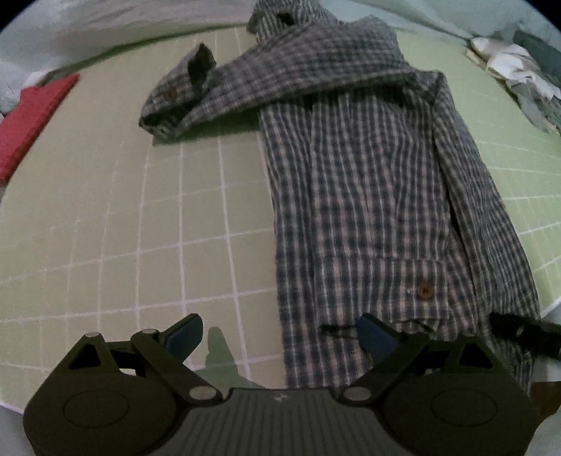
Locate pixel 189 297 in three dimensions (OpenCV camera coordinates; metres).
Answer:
(-0.064, 0.031, 0.177)

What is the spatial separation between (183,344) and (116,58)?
21.88 inches

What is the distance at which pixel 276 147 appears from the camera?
0.637ft

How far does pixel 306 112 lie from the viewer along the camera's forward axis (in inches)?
8.68

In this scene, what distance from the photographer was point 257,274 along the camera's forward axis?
185 mm

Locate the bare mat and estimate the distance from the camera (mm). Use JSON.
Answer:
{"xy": [123, 218], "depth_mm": 199}

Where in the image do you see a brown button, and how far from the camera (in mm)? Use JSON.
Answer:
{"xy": [423, 289], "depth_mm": 160}

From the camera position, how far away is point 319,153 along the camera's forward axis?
200 mm

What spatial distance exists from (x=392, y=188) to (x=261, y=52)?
9.06 inches

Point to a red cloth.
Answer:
(32,116)

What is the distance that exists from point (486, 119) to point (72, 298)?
22.82 inches

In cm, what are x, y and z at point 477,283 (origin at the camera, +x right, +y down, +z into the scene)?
(15.9, 2.4, 17.0)

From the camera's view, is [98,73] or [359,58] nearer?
[359,58]

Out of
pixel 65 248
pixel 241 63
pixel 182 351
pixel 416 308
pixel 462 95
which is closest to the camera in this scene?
pixel 182 351

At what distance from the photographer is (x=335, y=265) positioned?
0.522ft

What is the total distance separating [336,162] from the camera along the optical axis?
19.6 cm

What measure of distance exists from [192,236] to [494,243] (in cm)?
27.6

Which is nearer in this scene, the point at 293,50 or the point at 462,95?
the point at 293,50

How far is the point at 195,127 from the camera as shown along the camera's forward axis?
23.9cm

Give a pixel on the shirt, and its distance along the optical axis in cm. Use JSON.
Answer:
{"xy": [368, 196], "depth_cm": 18.0}

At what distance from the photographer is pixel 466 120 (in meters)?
0.273
